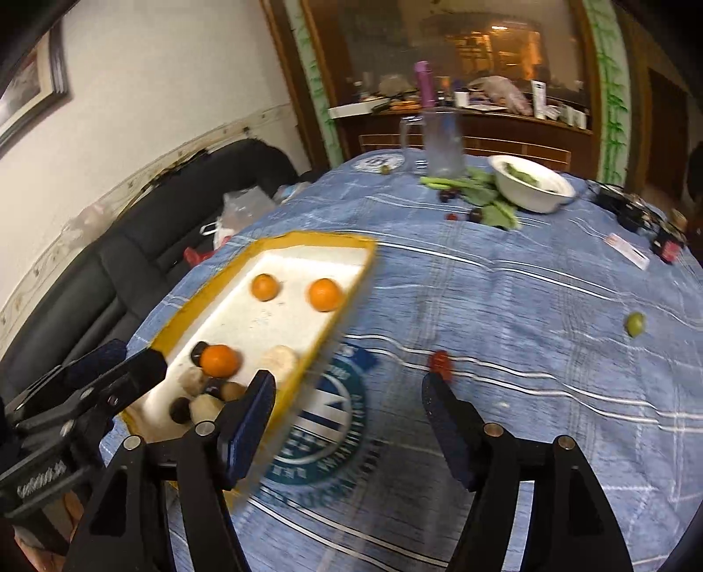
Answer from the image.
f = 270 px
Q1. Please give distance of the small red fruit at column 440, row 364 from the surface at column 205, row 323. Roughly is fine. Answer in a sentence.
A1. It comes to 273 mm.

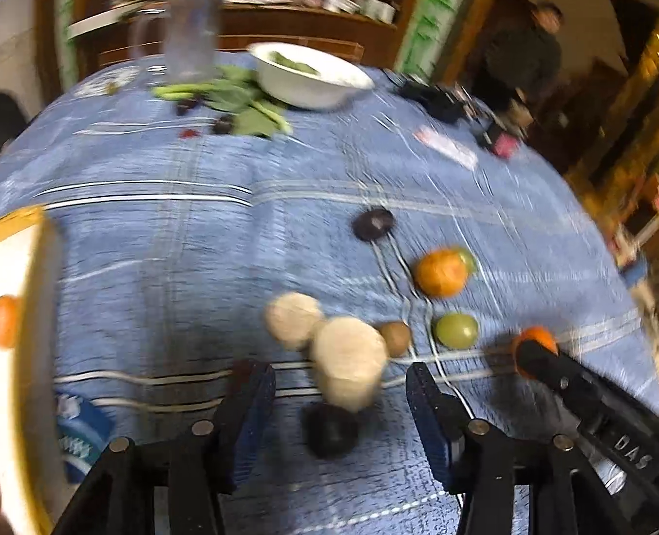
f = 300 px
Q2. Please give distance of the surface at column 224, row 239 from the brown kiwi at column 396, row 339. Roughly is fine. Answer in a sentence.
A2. It comes to 123 mm.

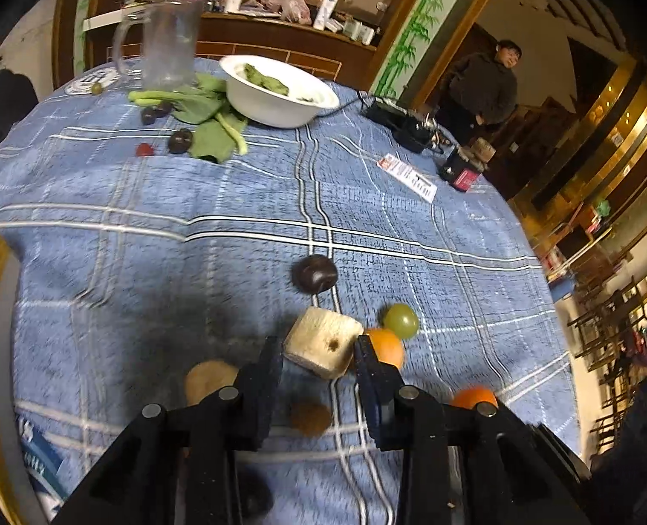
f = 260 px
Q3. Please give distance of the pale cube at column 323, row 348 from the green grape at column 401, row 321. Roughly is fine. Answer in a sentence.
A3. It comes to 73 mm.

